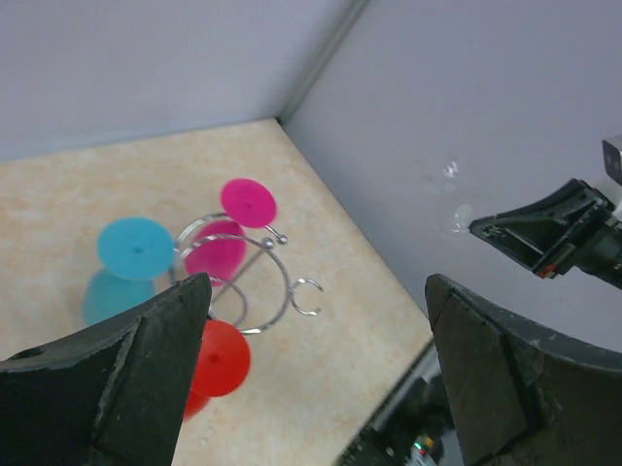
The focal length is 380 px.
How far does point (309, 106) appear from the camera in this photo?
103.4 centimetres

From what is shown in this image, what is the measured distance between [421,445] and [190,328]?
73.2 centimetres

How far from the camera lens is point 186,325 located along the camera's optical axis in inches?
4.86

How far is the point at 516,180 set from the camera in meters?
0.773

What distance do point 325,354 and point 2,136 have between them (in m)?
0.657

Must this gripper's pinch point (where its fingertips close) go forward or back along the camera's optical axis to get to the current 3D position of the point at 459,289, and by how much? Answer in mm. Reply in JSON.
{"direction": "back", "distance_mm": 28}

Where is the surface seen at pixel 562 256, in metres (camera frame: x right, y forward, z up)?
(0.258, 0.393, -0.024)

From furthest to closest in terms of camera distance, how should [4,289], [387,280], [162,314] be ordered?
[387,280] > [4,289] > [162,314]

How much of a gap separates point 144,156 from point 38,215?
22.4 centimetres

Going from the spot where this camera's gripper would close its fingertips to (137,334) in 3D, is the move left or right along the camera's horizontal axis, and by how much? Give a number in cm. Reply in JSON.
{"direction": "left", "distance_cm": 4.4}

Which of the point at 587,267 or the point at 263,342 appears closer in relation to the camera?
the point at 587,267

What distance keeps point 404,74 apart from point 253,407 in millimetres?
742

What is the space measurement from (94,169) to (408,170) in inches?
26.22

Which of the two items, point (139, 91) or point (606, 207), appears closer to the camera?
point (606, 207)

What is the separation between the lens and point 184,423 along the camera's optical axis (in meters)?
0.540

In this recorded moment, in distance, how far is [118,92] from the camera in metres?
0.664

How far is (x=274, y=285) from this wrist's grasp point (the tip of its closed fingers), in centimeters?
61.4

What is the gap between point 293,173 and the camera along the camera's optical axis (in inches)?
37.97

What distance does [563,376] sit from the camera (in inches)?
2.57

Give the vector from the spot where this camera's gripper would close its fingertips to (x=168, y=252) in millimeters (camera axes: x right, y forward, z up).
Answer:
(-157, 252, -1)

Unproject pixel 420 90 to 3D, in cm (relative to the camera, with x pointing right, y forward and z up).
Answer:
(23.1, 83.6, 31.7)

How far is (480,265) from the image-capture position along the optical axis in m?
0.882

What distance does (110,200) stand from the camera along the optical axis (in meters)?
0.659

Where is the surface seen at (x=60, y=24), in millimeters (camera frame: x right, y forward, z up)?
(-345, 507, 283)

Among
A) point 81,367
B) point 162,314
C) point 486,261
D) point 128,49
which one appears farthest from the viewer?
point 486,261

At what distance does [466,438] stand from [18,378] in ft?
0.362

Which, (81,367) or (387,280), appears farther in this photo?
(387,280)
